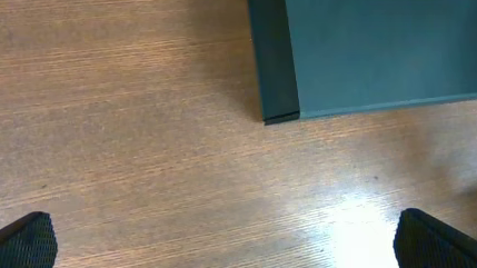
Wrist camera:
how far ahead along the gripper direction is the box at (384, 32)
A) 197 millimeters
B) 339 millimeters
A
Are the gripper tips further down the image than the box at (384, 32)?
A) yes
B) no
A
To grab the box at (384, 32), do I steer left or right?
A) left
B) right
B
